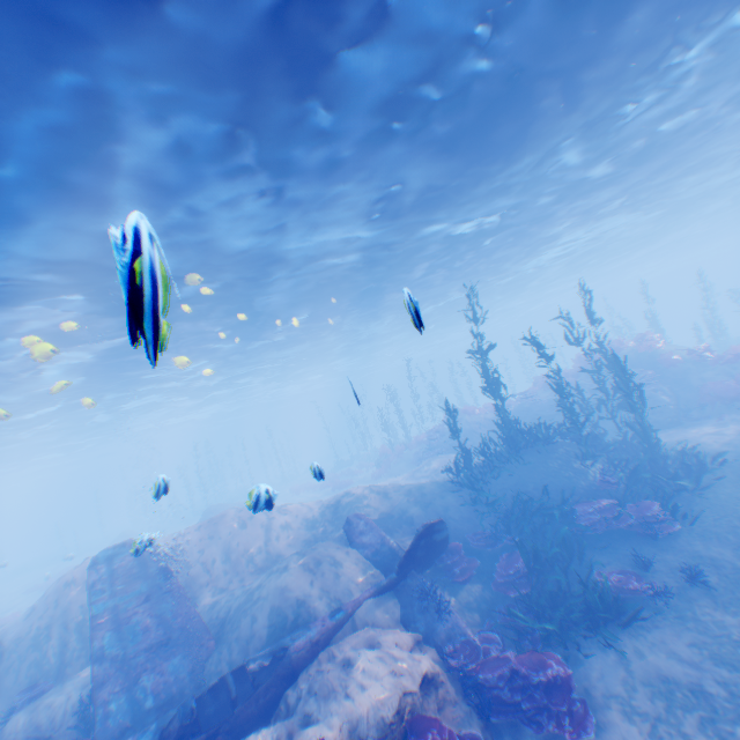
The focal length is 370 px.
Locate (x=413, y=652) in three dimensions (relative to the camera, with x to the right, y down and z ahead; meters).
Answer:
(0.90, 5.84, 7.64)

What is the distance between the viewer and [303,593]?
941cm

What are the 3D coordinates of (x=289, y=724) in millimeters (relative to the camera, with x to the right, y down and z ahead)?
(-1480, 6525, 6812)

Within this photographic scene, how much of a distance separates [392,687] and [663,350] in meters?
22.9

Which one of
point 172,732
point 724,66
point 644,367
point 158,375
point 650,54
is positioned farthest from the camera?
point 158,375

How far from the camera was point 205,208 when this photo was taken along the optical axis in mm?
11156

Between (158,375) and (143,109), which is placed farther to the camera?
(158,375)

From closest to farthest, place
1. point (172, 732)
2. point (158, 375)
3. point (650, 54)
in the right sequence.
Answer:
point (172, 732), point (650, 54), point (158, 375)

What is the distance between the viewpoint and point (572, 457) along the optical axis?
43.8 feet

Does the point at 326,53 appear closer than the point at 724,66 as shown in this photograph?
Yes

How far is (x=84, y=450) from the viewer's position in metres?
54.7

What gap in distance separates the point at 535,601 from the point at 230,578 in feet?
31.2

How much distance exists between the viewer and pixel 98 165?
852cm

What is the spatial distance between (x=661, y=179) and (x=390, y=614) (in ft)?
88.9

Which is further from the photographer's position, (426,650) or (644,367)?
(644,367)

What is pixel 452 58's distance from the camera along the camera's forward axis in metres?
8.80

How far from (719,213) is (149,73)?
49953 millimetres

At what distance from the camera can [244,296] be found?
730 inches

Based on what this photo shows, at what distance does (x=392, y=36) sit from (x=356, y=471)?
33.0 meters

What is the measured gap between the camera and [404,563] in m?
9.88

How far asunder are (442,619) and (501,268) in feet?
88.3

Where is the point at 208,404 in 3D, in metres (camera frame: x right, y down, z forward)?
(-21.74, 4.60, 49.88)

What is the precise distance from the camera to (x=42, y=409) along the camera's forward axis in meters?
26.5
